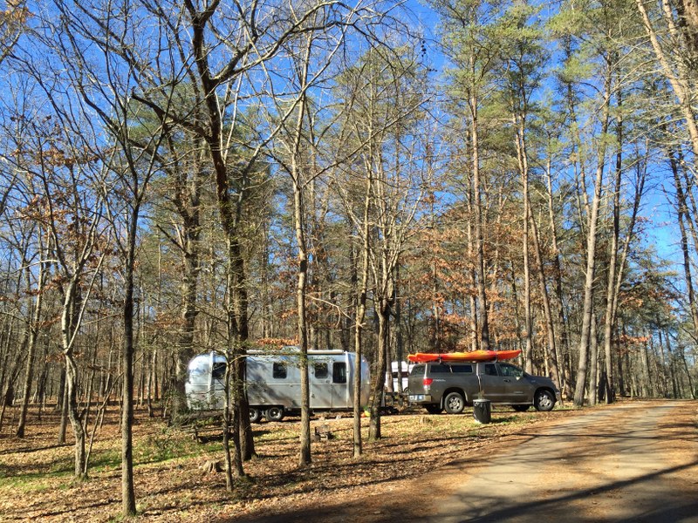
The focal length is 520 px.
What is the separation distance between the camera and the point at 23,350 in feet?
62.8

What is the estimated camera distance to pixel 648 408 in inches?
683

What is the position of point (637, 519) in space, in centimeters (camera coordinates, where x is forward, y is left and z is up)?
(498, -277, -249)

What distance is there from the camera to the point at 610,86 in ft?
50.5

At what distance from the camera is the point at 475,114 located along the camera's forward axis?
60.2ft

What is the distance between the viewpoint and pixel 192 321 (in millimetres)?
9234

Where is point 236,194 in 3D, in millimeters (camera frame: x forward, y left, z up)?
(8930, 1935, 1152)

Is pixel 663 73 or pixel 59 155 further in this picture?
pixel 59 155

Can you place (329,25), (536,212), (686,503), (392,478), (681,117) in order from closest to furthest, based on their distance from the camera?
(686,503), (329,25), (392,478), (681,117), (536,212)

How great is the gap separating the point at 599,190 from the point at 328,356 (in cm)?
1110

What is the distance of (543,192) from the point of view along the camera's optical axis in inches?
997

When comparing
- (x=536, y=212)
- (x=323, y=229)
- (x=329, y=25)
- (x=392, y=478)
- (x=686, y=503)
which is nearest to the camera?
(x=686, y=503)

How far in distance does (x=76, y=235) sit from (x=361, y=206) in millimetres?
6301

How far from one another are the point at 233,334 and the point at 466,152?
956cm

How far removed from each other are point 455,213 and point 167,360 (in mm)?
13338

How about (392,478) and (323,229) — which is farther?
(323,229)

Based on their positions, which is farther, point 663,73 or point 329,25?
point 663,73

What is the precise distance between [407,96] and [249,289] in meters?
5.27

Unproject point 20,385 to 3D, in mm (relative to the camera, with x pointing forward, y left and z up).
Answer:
(44531, 28275, -10702)

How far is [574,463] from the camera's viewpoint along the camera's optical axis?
7812 mm

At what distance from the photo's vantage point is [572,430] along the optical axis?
11383 mm

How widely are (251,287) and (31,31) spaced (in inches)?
178

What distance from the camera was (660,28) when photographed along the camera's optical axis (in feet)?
37.1
